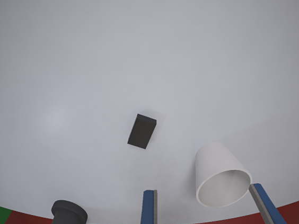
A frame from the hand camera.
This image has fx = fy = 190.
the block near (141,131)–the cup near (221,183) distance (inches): 6.2
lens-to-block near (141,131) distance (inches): 10.3
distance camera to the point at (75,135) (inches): 11.2
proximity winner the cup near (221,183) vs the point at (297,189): cup near (221,183)
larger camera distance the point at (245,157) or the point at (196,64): point at (245,157)
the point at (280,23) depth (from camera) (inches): 7.9
